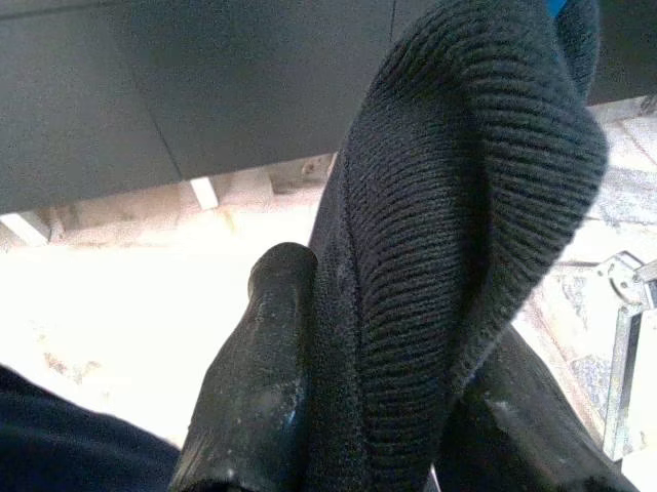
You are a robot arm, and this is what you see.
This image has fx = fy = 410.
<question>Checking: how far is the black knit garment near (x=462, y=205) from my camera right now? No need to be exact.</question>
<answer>58 millimeters.</answer>
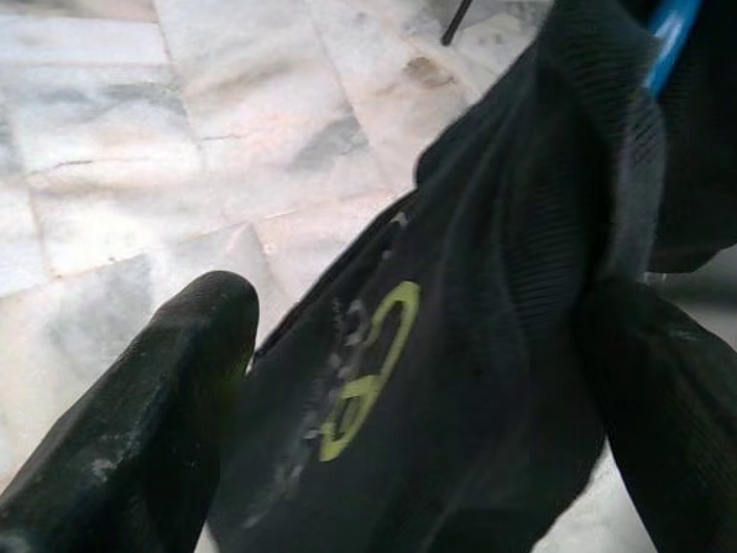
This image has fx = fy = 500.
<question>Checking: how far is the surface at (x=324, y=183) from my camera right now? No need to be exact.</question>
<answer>920 millimeters.</answer>
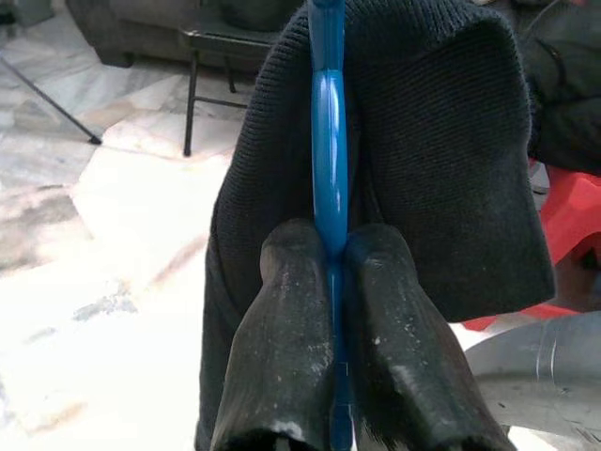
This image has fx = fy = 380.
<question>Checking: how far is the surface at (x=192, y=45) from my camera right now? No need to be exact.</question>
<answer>943 millimeters.</answer>
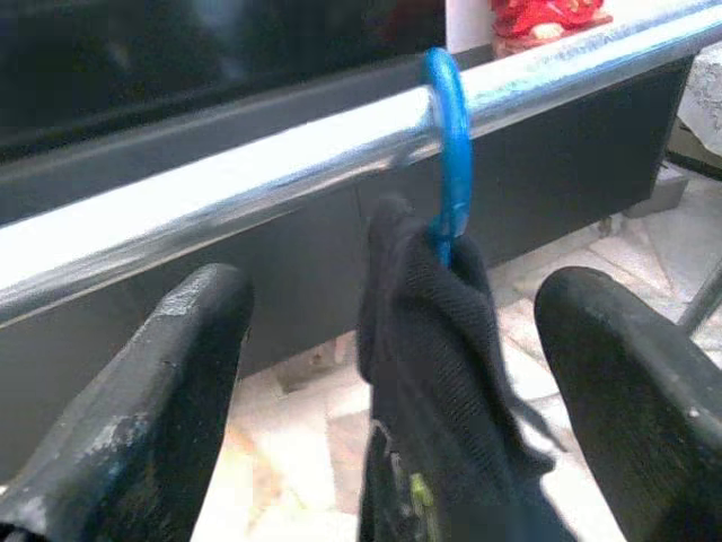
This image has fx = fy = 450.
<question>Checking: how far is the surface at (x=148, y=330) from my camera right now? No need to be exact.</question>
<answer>69 millimeters.</answer>
